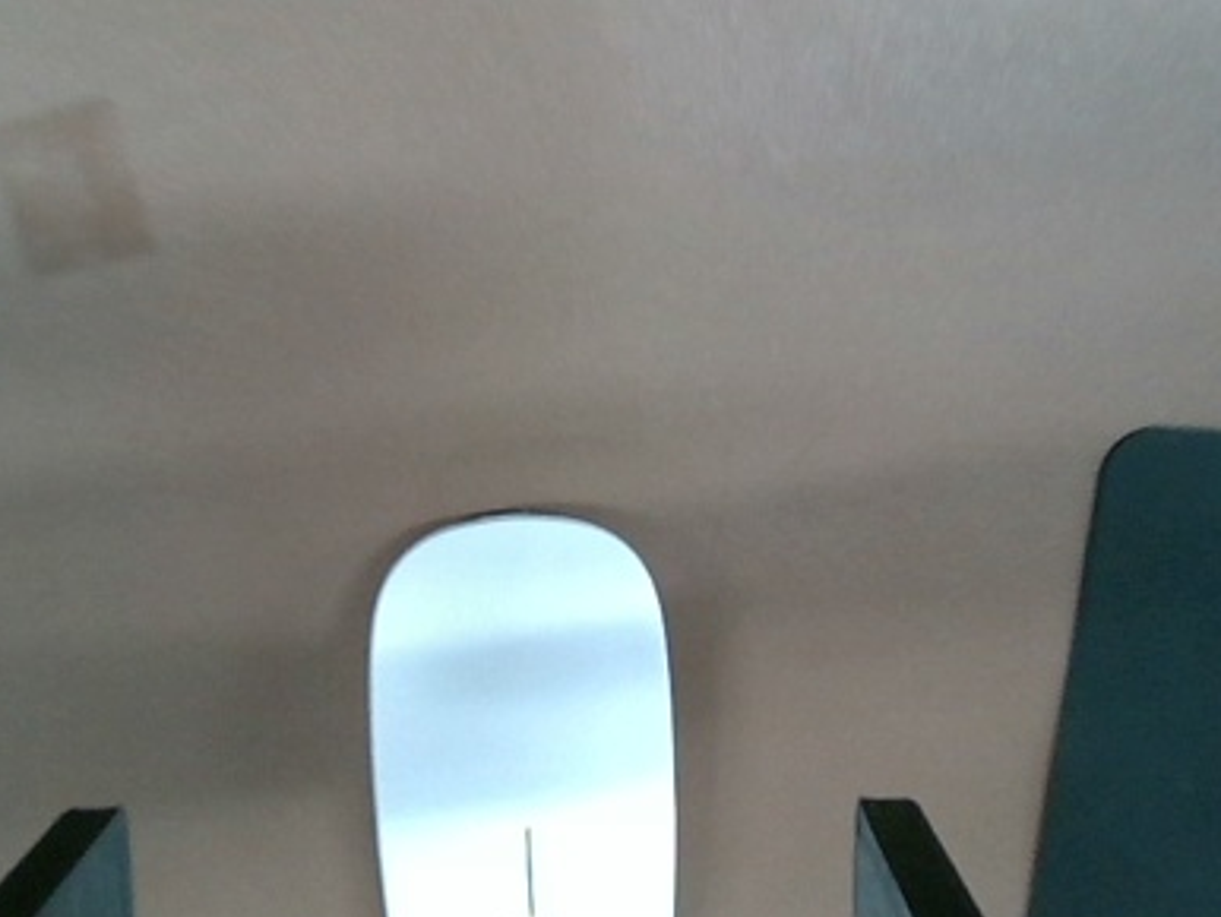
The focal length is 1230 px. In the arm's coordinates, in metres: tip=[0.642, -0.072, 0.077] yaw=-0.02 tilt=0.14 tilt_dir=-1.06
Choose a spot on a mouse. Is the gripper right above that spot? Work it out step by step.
Mouse: at (520, 769)
Spot straight below the gripper: (495, 608)
Error right in the image: about 0.004 m
Error up in the image: about -0.032 m
Image right, in the arm's axes = (cos(yaw), sin(yaw)) = (cos(-0.02), sin(-0.02)) = (1.000, -0.020)
Image up, in the arm's axes = (-sin(yaw), cos(yaw)) = (0.020, 1.000)
Move = error right * image right + error up * image up = 0.004 * (1.000, -0.020) + (-0.032) * (0.020, 1.000) = (0.003, -0.032) m
New position = tip + move = (0.642, -0.072) + (0.003, -0.032) = (0.645, -0.104) m
Distance to move = sqrt(0.003^2 + (-0.032)^2) = 0.032 m
Lined up (within 0.02 m)? 0.032 >= 0.02, so no
